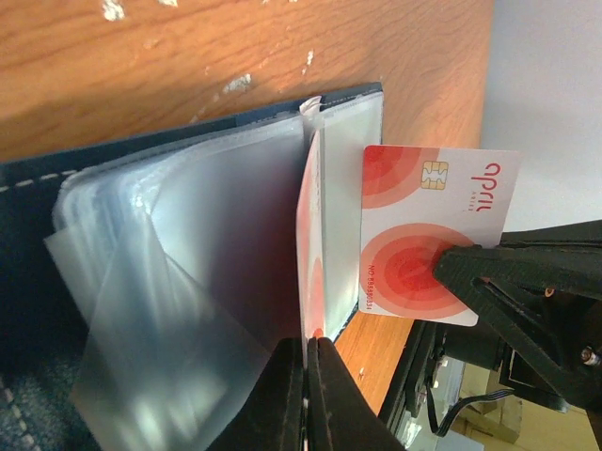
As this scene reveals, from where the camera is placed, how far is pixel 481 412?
2923mm

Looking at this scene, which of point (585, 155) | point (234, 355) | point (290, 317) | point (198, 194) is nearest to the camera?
point (198, 194)

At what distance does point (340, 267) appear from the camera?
0.477 ft

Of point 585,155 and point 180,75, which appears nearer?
point 180,75

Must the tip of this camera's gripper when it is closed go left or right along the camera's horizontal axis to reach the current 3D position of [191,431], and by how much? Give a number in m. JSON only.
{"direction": "left", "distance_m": 0.024}

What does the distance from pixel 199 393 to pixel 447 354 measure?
1.241ft

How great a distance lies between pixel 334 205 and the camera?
13.0 centimetres

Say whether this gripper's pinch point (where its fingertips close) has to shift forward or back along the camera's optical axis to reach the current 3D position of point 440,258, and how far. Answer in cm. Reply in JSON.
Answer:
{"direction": "forward", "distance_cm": 5.4}

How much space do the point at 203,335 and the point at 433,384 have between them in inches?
15.36

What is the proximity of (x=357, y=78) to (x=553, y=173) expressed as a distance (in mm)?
548

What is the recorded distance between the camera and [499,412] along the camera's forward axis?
282.9 centimetres

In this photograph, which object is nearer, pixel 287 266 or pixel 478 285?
pixel 287 266

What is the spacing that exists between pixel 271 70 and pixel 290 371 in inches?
2.96

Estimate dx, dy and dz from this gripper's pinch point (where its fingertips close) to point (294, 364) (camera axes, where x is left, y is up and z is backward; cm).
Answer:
(0.2, 0.5, 1.6)

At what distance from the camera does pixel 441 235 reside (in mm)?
148

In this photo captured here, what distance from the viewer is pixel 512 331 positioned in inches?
5.86

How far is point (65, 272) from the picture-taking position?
50mm

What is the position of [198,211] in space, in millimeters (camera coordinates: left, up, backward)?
(18, 3, -67)

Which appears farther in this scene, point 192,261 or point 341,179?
point 341,179

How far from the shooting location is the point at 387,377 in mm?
274

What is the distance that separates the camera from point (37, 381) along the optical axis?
0.056 m

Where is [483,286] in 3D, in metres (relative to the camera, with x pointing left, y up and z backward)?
(-0.076, -0.024, -0.151)

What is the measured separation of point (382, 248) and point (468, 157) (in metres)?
0.051

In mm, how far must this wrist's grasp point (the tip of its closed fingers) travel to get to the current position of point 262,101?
69

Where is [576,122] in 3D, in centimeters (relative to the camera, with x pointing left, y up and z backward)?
(-38.0, 14.2, -49.7)

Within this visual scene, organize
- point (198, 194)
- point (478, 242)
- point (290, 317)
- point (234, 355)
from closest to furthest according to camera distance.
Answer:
point (198, 194) < point (234, 355) < point (290, 317) < point (478, 242)

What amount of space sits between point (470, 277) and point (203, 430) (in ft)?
0.375
